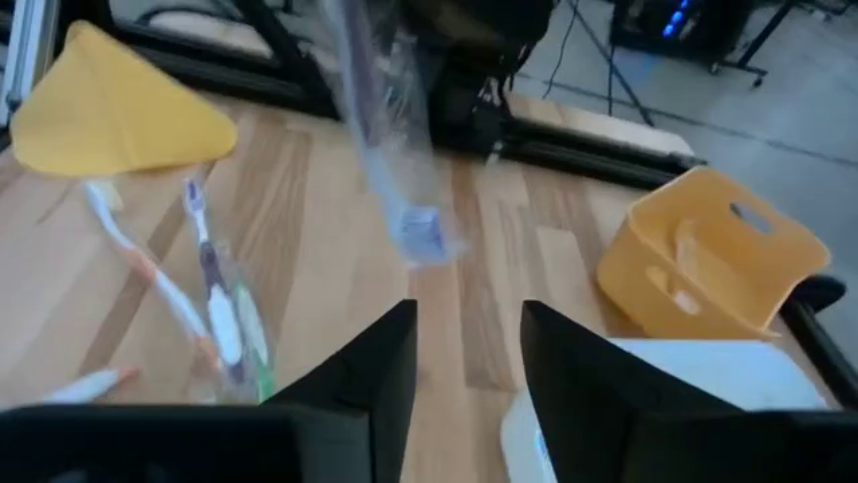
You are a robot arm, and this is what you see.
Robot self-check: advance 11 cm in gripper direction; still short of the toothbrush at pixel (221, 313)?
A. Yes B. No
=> A. Yes
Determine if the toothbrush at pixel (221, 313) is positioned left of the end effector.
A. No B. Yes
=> B. Yes
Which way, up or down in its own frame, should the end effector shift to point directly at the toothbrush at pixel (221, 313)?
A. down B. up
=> A. down
